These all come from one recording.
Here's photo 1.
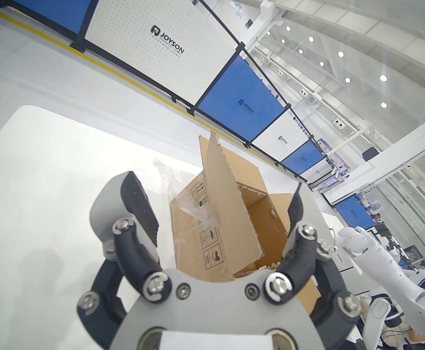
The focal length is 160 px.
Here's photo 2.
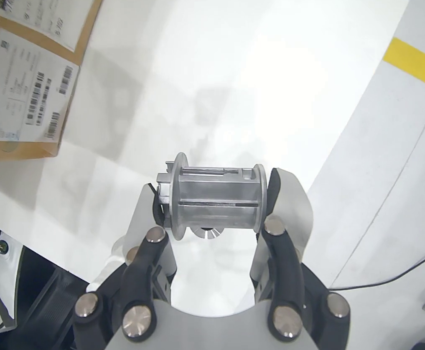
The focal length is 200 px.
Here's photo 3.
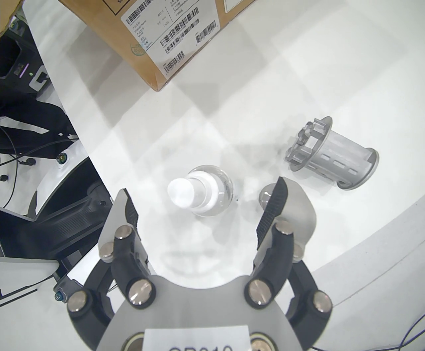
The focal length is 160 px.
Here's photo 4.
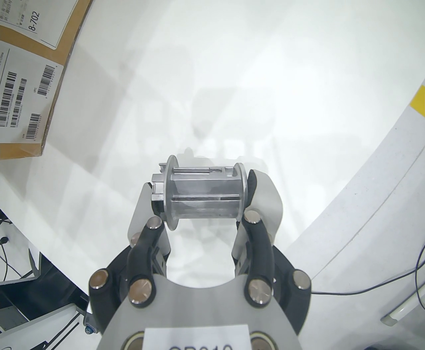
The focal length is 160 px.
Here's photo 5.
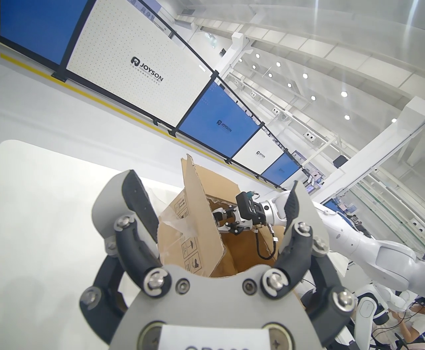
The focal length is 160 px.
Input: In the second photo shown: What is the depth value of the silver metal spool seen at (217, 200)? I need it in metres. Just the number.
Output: 0.11
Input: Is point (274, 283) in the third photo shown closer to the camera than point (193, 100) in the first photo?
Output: yes
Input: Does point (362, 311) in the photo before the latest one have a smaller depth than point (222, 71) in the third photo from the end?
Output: no
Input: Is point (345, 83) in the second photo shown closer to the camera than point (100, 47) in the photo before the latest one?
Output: no
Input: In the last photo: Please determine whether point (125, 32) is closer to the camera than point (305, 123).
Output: yes
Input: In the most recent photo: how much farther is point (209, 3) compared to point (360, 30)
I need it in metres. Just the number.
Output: 2.09
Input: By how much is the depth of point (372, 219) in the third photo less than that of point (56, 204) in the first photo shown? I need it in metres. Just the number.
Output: 0.13
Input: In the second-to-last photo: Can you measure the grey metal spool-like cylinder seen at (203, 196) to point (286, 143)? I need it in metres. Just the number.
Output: 0.08
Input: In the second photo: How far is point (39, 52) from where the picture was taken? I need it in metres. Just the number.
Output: 0.18
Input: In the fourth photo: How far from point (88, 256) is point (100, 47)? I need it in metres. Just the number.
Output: 0.26
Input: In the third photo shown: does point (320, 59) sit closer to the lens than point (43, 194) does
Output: yes
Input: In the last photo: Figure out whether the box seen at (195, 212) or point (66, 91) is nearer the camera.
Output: box seen at (195, 212)
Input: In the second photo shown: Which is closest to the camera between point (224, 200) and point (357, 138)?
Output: point (224, 200)
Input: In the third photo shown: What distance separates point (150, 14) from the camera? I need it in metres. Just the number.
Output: 0.15
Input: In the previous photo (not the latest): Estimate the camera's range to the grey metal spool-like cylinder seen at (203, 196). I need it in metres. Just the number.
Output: 0.11
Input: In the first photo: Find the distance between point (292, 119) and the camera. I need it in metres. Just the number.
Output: 3.24
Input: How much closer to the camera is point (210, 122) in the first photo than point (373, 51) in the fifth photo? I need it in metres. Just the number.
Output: 0.97
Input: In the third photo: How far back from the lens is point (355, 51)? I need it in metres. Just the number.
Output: 0.17
